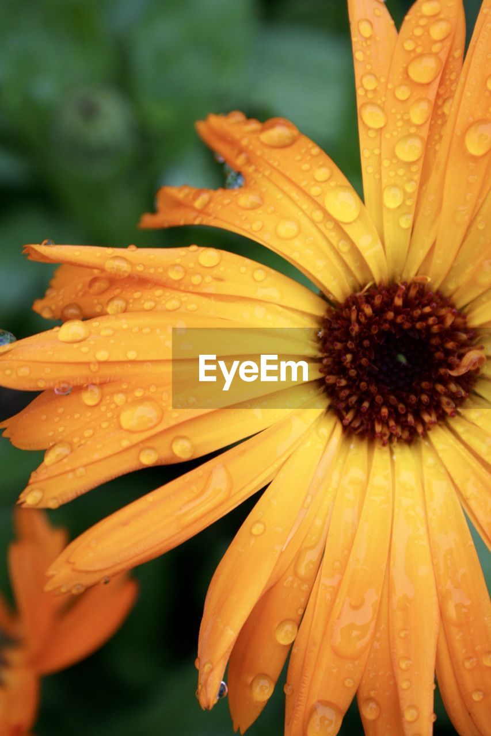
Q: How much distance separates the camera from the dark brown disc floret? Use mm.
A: 117 mm from the camera.
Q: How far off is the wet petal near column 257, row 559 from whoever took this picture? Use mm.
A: Its depth is about 97 mm.
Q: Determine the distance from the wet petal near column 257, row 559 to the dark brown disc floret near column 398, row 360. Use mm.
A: roughly 30 mm
